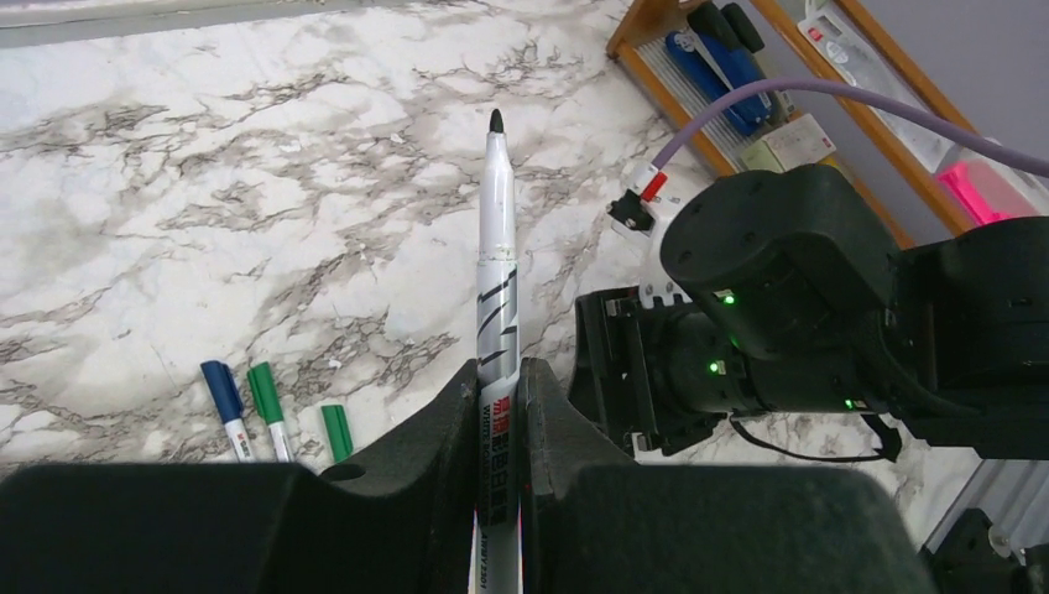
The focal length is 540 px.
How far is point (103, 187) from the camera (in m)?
0.36
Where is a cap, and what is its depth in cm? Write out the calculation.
Position in the image: (260, 378)
Edges: (256, 365), (272, 422)
Size in pixels = √((272 − 256)² + (422 − 365)²) = 59 px
True size ≈ 3.9 cm
Distance = focal length × true size ÷ size in pixels = 540 × 3.9 ÷ 59 = 35.7 cm
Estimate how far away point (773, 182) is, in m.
0.20
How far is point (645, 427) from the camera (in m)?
0.30
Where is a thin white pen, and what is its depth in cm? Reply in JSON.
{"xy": [496, 250], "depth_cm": 12.5}
